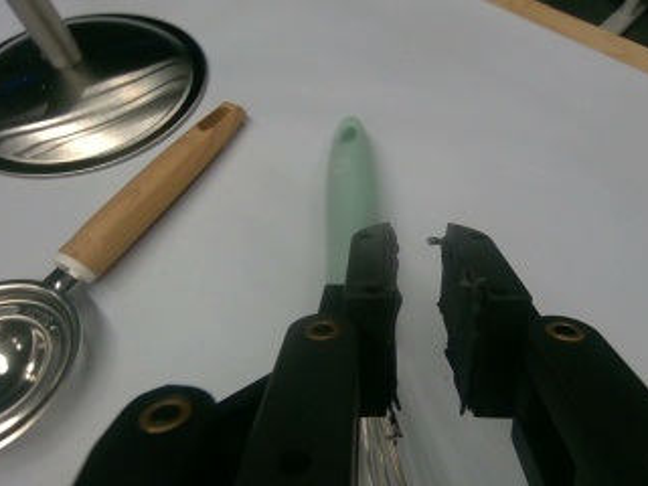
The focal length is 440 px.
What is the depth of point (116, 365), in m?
0.184
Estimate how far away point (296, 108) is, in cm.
26.7
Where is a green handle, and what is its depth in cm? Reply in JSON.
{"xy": [349, 191], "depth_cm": 22.0}
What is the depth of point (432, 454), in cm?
17.1
